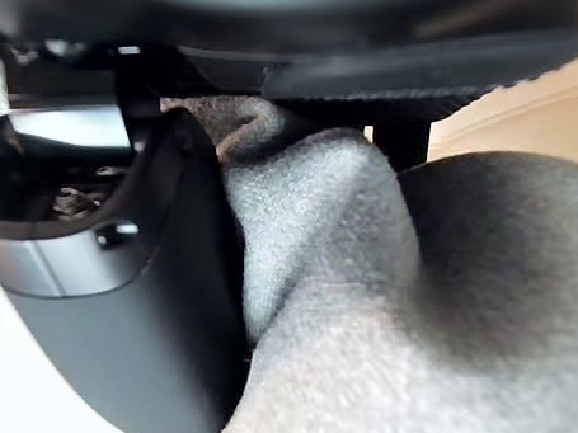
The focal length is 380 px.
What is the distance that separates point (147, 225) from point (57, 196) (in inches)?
0.58

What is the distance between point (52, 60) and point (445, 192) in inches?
2.71

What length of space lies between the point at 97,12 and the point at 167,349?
4.9 cm

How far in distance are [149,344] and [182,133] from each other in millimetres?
34

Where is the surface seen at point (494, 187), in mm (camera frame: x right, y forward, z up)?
(39, 71, 5)

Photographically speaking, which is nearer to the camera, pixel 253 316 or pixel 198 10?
pixel 198 10

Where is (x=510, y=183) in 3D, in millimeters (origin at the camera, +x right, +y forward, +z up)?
(41, 71, 6)

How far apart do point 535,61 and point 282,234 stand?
0.144ft

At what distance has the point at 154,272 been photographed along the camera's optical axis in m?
0.06

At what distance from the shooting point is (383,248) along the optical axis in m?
0.06

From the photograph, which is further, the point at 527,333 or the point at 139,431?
the point at 139,431

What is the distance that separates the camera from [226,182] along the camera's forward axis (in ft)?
0.23

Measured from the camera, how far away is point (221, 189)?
69mm

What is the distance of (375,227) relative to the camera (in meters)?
0.06

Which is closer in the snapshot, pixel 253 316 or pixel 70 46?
pixel 70 46

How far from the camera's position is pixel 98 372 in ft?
0.21

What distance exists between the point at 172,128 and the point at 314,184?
2.4cm

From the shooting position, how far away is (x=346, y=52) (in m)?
0.05

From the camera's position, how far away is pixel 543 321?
54 mm

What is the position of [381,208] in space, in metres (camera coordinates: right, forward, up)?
(0.016, 0.064, 0.001)

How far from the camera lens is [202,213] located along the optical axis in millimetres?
63
